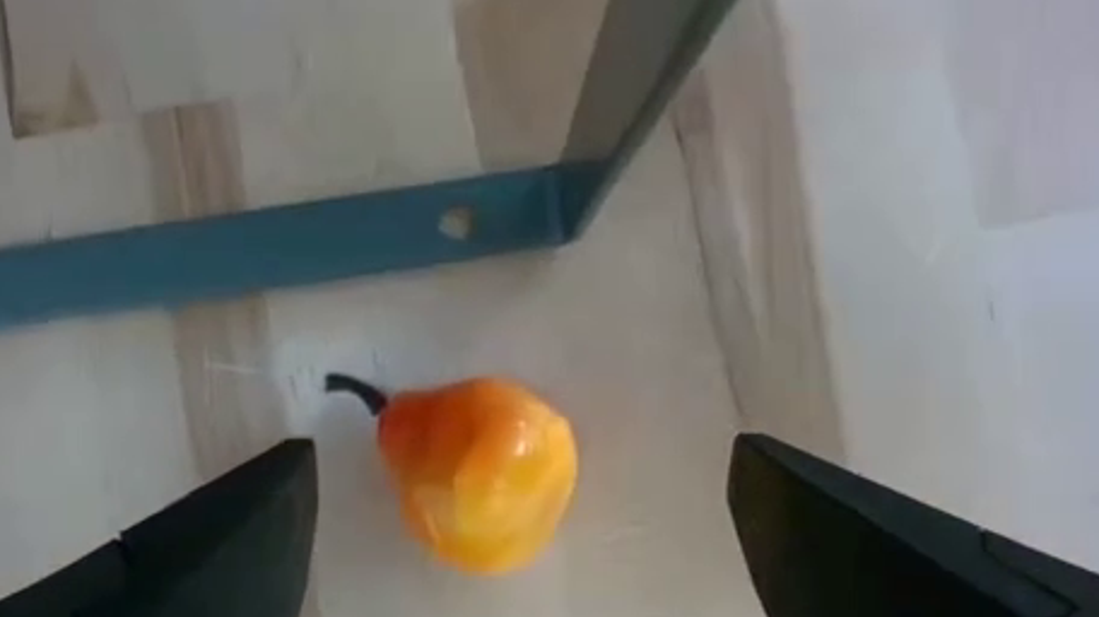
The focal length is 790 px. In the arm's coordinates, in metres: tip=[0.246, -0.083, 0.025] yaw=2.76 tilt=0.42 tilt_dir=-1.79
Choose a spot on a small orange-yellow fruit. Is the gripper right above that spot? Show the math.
Small orange-yellow fruit: pixel (483, 471)
Going straight down, the gripper lands at: (544, 473)
Offset right in the image ≈ -0.009 m
Offset up in the image ≈ 0.001 m
Image right, in the arm's axes = (cos(yaw), sin(yaw)) = (cos(2.76), sin(2.76)) = (-0.928, 0.372)
Image up, in the arm's axes = (-sin(yaw), cos(yaw)) = (-0.372, -0.928)
Move = offset right × image right + offset up × image up = -0.009 × (-0.928, 0.372) + 0.001 × (-0.372, -0.928) = (0.008, -0.004) m
Goal = tip + move = (0.246, -0.083) + (0.008, -0.004) = (0.254, -0.087) m
Distance to move = √(0.008² + (-0.004)²) = 0.009 m
Lined up (within 0.02 m)? 0.009 < 0.02, so yes
